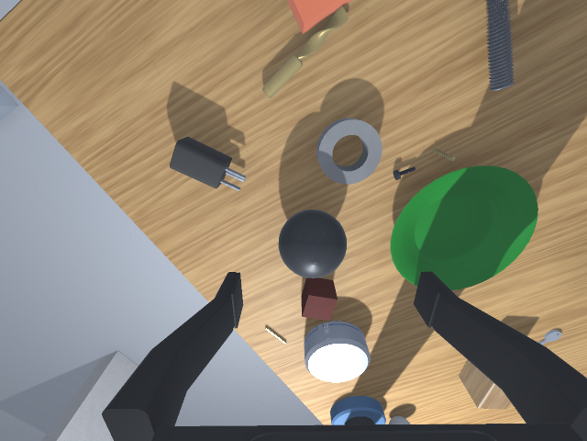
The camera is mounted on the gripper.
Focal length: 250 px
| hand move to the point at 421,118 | right by 9.6 centimeters / up by 9.1 centimeters / forward by 12.4 centimeters |
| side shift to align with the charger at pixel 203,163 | left by 9.9 centimeters |
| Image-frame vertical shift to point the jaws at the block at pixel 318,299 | down |
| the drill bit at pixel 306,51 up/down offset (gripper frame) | up by 14.1 centimeters |
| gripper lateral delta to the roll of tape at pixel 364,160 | right by 4.4 centimeters |
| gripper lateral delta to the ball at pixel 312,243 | left by 0.5 centimeters |
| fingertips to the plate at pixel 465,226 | 20.9 centimeters |
